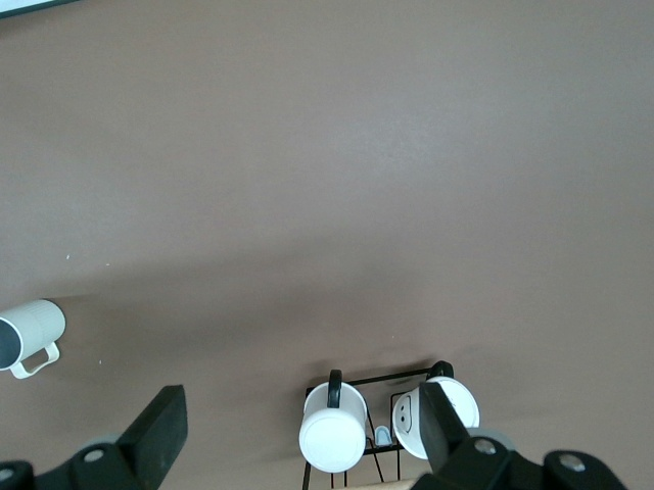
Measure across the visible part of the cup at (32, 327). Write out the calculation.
True span ~ 12.1 cm
Edge pixels: (32, 301), (32, 375)
Span in pixels = 375 - 301 = 74 px
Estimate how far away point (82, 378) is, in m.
0.670
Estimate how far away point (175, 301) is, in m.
0.642
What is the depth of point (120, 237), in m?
0.628
